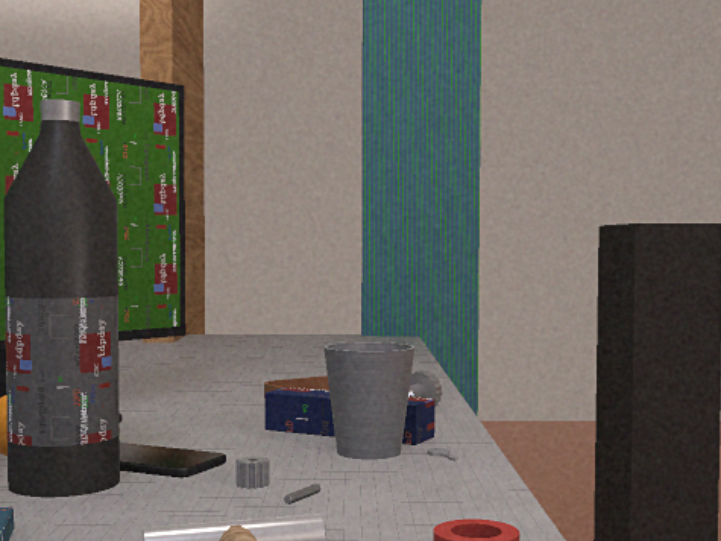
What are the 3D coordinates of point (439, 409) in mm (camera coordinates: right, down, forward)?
(94, 166, 1197)

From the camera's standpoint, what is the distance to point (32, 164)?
31.21 inches

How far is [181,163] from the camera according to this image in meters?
1.252

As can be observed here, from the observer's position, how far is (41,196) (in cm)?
77.7

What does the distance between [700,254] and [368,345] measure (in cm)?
135.7

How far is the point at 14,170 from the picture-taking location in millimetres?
1084

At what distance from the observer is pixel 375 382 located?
90.9 cm

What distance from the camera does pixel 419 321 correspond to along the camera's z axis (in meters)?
2.122

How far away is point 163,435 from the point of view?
1034 mm

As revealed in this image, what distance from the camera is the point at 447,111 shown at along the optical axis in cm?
211.0

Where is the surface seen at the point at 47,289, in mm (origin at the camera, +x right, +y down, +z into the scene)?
(-241, 15, 778)

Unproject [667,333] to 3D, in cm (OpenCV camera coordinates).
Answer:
(65.5, 13.5, 213.9)

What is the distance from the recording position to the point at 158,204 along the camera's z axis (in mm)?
1226
